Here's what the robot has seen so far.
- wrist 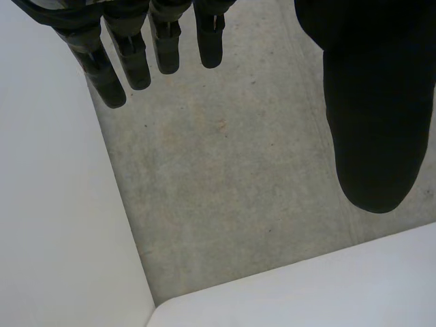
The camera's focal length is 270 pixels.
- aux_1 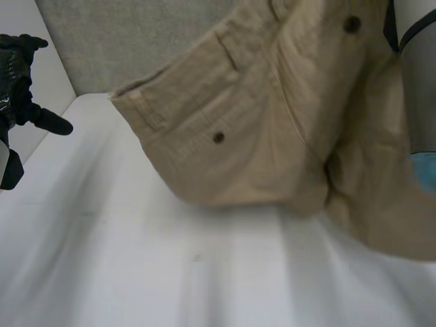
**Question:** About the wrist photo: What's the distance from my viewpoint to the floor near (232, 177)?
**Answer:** 71.6 centimeters

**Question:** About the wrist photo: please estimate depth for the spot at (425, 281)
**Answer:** 47.0 centimeters

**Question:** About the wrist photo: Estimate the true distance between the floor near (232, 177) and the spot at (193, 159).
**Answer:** 11.3 centimeters

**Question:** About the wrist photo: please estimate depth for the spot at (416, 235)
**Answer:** 64.7 centimeters

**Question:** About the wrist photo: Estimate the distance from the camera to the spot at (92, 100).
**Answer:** 73.7 centimeters

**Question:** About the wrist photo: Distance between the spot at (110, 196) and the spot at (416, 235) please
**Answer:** 76.0 centimeters

